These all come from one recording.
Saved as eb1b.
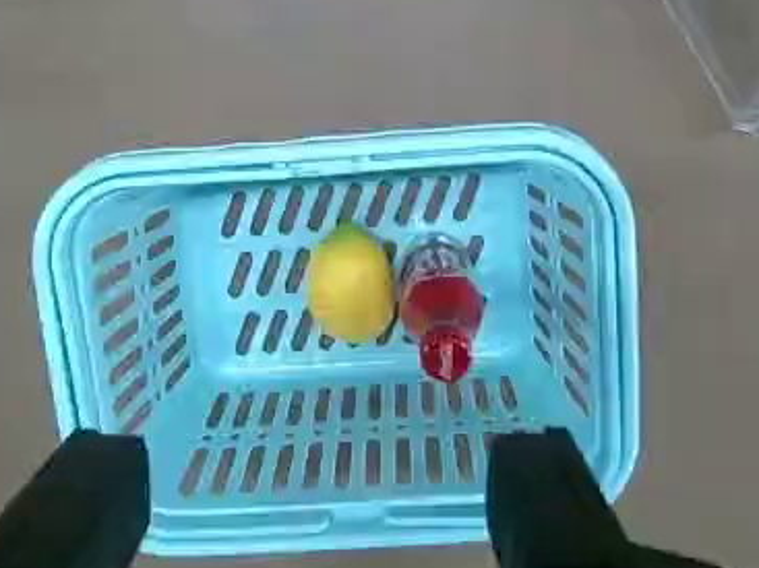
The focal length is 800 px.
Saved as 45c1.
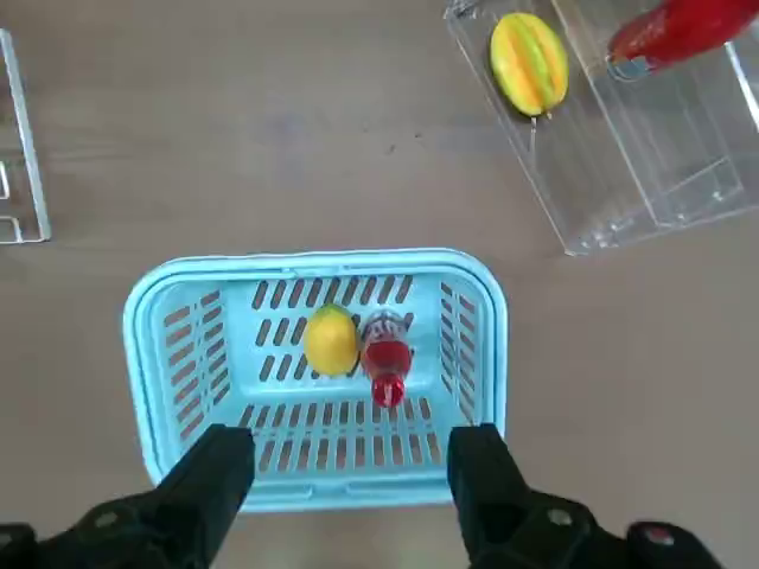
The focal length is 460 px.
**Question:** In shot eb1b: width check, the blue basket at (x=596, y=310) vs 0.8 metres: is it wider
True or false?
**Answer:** False

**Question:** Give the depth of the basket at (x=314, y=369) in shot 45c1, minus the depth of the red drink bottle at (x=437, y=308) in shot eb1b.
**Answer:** 0.072 metres

